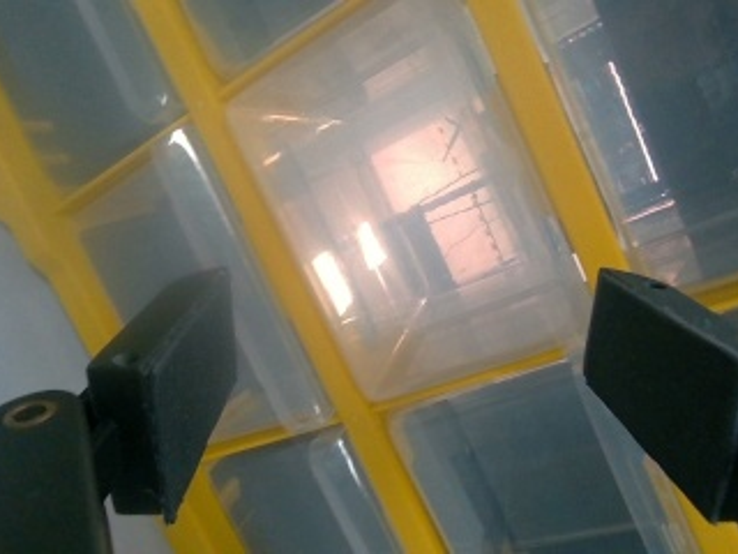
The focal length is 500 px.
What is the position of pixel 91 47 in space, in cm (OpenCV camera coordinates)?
(-10.1, -8.3, 18.0)

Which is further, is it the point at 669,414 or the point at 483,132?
the point at 483,132

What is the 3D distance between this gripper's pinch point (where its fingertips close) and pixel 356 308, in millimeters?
62

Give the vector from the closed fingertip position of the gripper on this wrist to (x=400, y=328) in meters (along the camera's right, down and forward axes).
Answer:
(0.003, 0.011, 0.057)

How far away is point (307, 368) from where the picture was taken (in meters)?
0.182

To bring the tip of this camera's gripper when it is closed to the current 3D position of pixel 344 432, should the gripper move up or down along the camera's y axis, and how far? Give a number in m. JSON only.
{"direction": "down", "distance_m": 0.051}

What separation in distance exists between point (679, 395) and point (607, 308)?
20mm

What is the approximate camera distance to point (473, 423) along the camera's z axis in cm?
24.2

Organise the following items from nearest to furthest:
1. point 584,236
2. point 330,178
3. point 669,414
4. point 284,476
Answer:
point 669,414
point 584,236
point 330,178
point 284,476

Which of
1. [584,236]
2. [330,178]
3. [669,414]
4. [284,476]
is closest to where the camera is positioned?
[669,414]

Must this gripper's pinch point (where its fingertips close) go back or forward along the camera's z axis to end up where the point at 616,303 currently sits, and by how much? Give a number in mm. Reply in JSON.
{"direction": "back", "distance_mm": 22}

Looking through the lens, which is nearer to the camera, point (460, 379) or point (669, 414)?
point (669, 414)

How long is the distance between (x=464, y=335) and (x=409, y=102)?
0.246 ft

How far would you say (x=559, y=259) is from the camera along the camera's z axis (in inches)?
5.81

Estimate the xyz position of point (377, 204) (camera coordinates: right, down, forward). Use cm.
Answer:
(0.3, -2.3, 16.1)

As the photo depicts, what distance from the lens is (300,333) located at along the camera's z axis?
0.178m

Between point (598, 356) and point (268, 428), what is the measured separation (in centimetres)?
14.3

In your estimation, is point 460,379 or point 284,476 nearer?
point 460,379

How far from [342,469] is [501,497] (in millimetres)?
104

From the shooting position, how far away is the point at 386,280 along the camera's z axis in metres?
0.167

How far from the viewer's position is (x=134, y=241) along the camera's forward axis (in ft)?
0.652

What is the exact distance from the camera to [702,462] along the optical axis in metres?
0.073

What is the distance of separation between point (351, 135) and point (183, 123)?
6.1cm

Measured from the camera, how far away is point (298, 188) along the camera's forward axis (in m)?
0.167

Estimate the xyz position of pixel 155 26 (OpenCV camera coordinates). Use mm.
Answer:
(-71, -84, 166)

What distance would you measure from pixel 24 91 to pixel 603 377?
0.233 m

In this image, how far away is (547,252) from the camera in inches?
5.84
